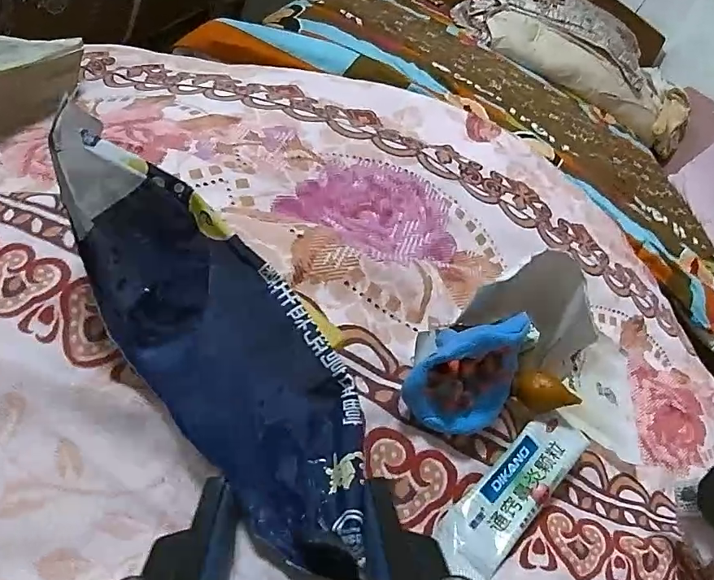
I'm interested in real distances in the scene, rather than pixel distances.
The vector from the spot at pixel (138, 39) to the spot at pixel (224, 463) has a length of 137 centimetres.
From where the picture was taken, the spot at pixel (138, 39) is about 114 centimetres away.
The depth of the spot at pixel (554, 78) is 173 centimetres.
